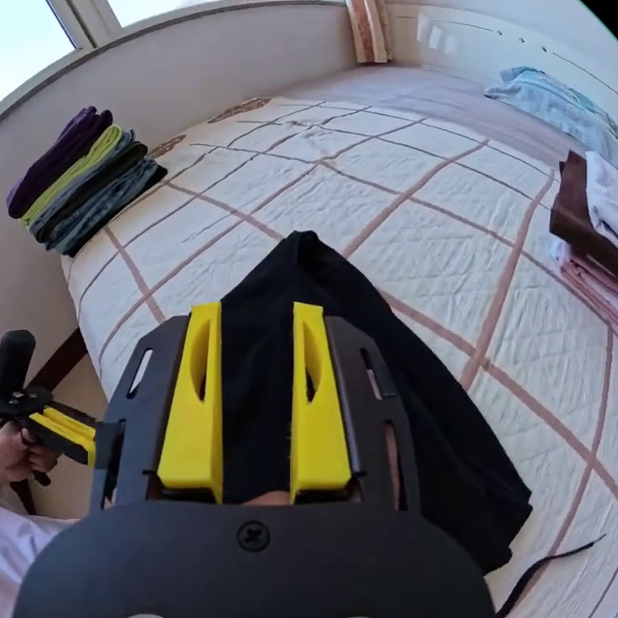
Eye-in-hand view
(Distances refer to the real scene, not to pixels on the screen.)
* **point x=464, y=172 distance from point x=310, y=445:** 56.1 cm.
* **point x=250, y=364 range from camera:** 23.2 cm.
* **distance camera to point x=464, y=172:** 43.1 cm.
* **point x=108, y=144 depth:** 45.9 cm.
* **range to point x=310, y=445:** 6.4 cm.
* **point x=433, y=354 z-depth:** 22.3 cm.
